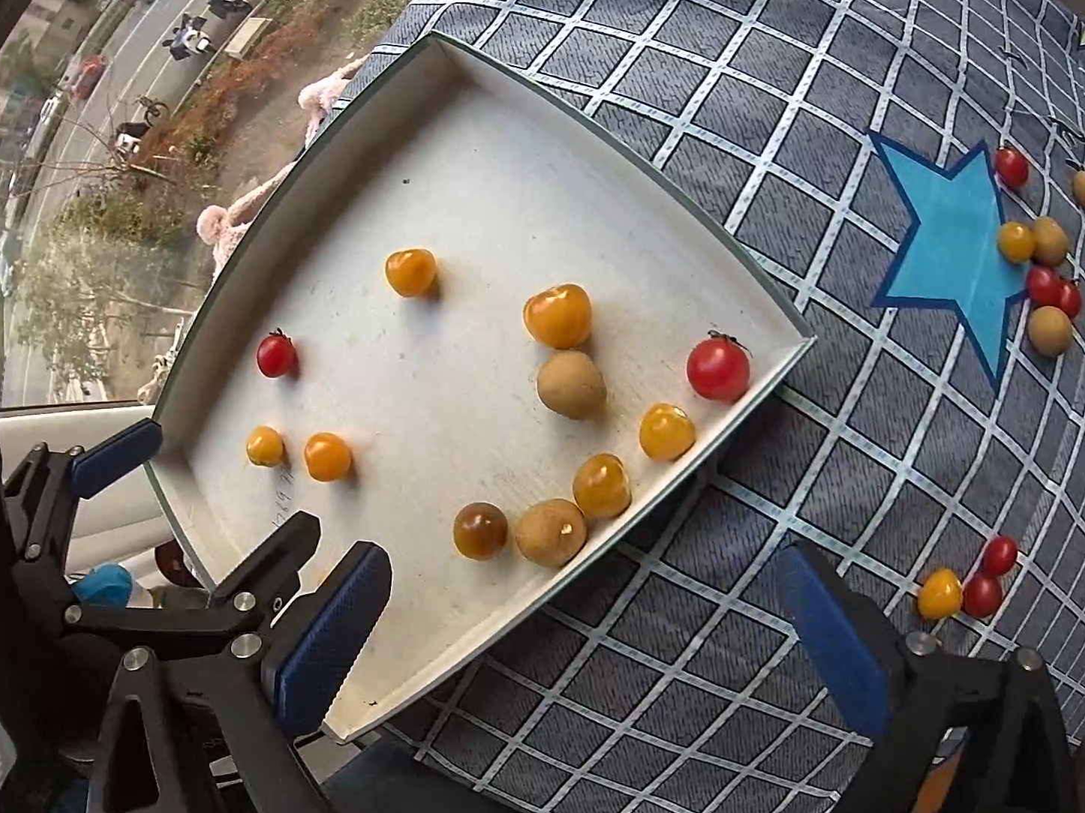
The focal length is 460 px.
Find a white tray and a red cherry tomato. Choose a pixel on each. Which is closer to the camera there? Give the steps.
White tray: at (458, 157), depth ≈ 18.1 cm
Red cherry tomato: at (716, 367), depth ≈ 15.7 cm
Compare the depths: 15.7 < 18.1
Answer: red cherry tomato
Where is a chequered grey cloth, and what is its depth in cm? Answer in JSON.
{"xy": [653, 709], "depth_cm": 18.7}
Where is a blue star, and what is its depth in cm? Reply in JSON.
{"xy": [950, 262], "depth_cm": 15.6}
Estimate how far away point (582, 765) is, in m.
0.193
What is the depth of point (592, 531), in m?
0.170
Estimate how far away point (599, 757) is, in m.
0.192
